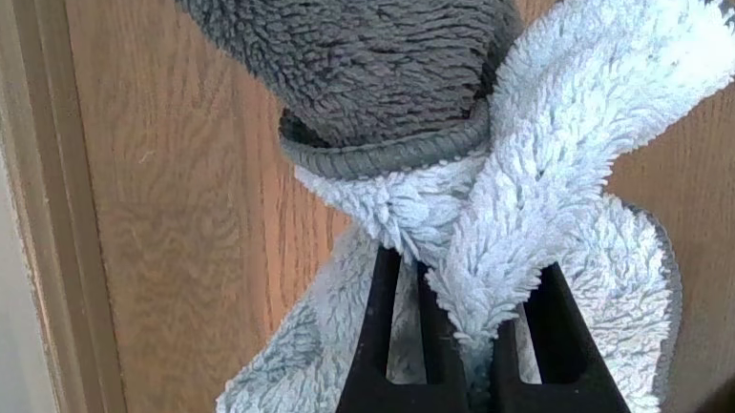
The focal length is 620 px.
**Pixel (17, 111) and pixel (60, 383): which of them is farther from the lens?**
The more distant is pixel (60, 383).

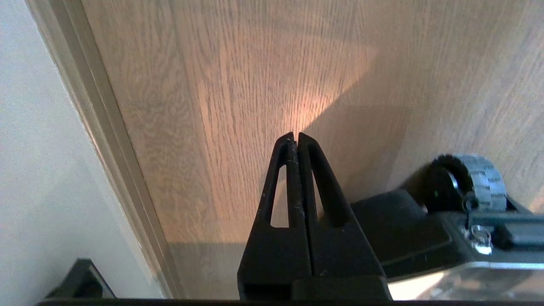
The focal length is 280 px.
**The baseboard at (110, 140) and the painted wall at (38, 170): which of them is farther from the lens?**
The more distant is the baseboard.

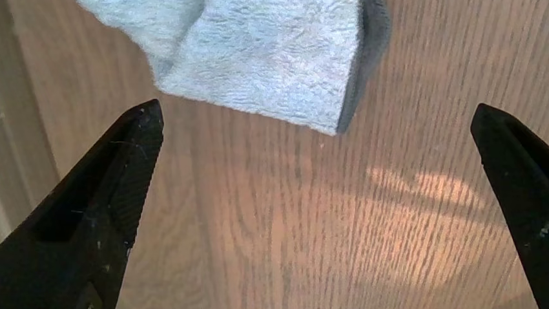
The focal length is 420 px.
**Pixel (311, 242) and pixel (410, 57): which of them is farther from the lens?**
The more distant is pixel (311, 242).

